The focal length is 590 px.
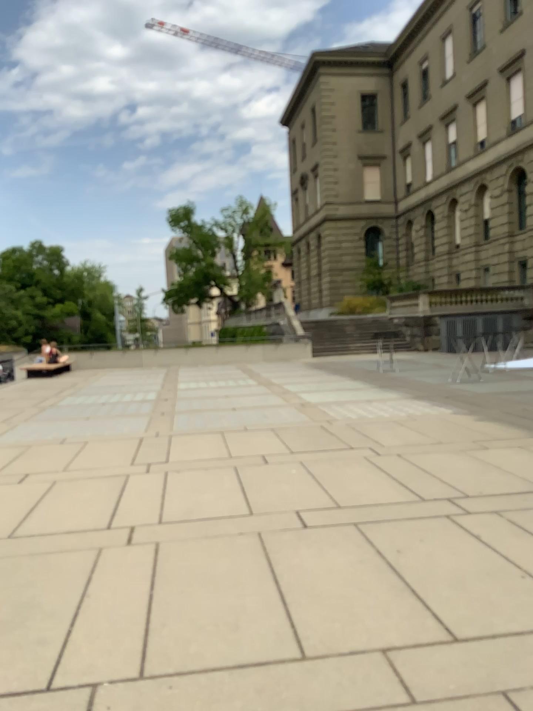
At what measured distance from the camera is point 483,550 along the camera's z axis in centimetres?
381

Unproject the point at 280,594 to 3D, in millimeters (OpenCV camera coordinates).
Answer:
(73, 1366, 3332)

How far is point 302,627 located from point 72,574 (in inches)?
63.0

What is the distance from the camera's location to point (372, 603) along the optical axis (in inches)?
126

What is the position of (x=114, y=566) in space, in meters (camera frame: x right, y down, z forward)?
(-1.00, 1.39, 3.83)

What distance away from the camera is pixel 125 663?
272 centimetres

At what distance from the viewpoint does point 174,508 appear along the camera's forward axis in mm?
4961

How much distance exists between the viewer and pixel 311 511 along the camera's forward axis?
15.4 ft

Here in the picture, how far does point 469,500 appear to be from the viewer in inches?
187

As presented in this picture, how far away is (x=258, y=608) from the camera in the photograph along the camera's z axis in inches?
125

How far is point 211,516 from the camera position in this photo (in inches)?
185

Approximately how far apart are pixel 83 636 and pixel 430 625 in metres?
1.75

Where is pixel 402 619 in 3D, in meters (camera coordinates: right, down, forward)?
(0.69, 1.36, 3.01)

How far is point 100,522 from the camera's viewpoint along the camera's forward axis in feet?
15.5
